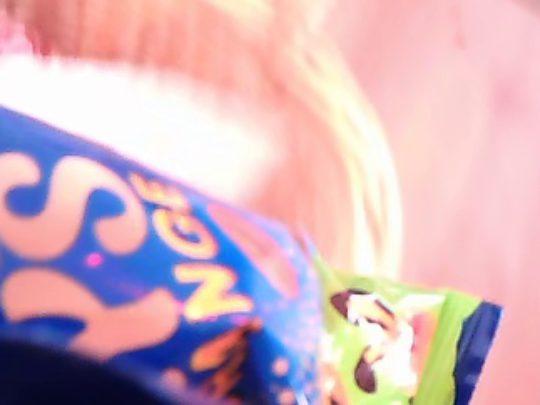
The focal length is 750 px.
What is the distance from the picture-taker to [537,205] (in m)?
0.478

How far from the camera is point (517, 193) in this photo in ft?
1.567

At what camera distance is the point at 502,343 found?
1.336ft

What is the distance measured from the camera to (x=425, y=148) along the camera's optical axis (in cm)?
46.9

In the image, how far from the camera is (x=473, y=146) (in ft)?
1.596

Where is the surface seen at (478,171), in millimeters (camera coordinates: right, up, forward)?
(129, 19, 475)

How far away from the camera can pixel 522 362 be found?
0.405m

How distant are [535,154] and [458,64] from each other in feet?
0.263

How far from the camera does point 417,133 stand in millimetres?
474

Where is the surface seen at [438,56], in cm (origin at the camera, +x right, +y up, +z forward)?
(11.4, 9.8, 52.2)

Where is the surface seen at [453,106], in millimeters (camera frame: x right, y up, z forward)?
(119, 62, 500)

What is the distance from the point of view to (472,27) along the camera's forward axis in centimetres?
55.4

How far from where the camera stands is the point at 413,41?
1.711 feet
